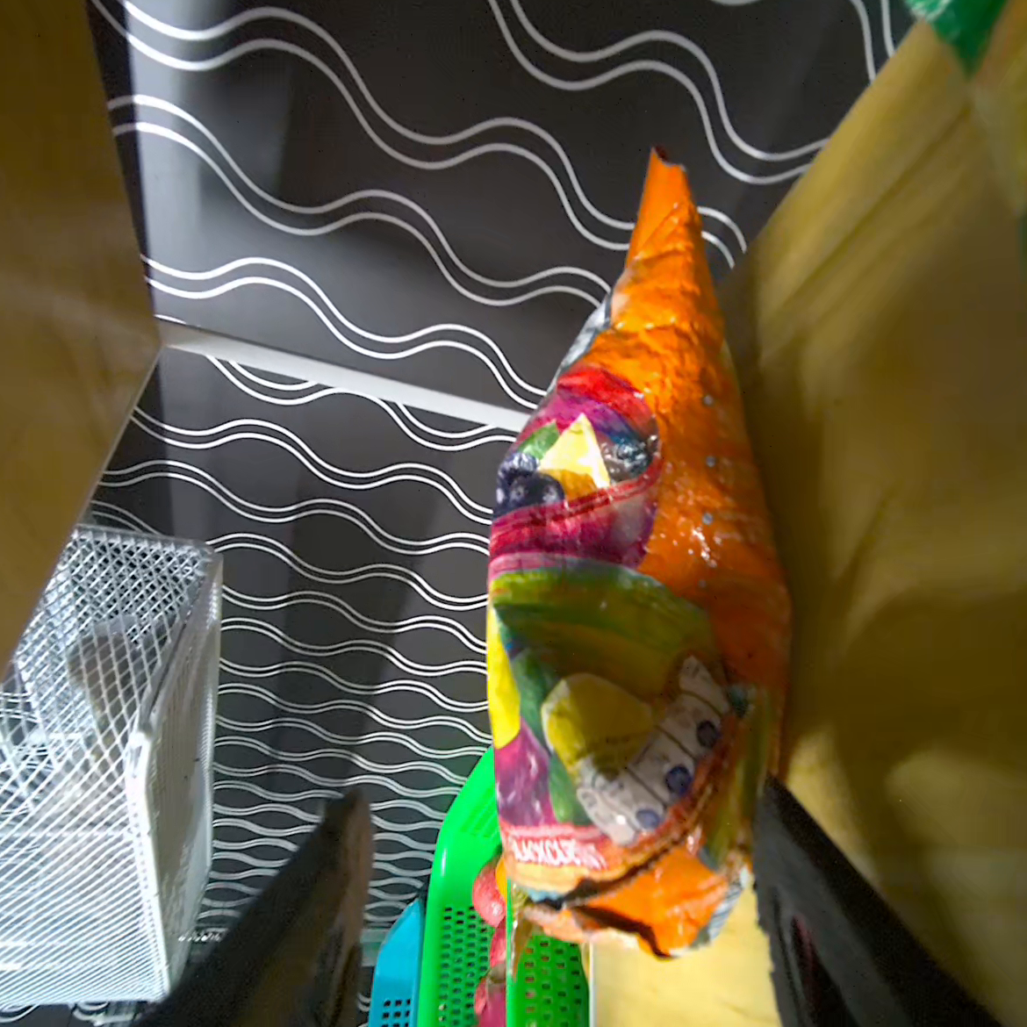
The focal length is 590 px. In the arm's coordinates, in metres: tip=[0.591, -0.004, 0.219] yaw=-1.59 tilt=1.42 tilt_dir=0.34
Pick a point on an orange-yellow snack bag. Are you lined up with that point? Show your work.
Orange-yellow snack bag: at (646, 567)
Where the gripper would land, going straight down: (589, 823)
Gap right in the image ≈ 0.016 m
Gap up in the image ≈ 0.038 m
Image right, in the arm's axes = (cos(yaw), sin(yaw)) = (cos(-1.59), sin(-1.59)) = (-0.019, -1.000)
Image up, in the arm's axes = (-sin(yaw), cos(yaw)) = (1.000, -0.019)
Move = gap right × image right + gap up × image up = 0.016 × (-0.019, -1.000) + 0.038 × (1.000, -0.019) = (0.038, -0.017) m
New position = tip + move = (0.591, -0.004) + (0.038, -0.017) = (0.629, -0.021) m
Length of the move = √(0.038² + (-0.017)²) = 0.042 m
Lined up (within 0.02 m)? 0.042 ≥ 0.02, so no
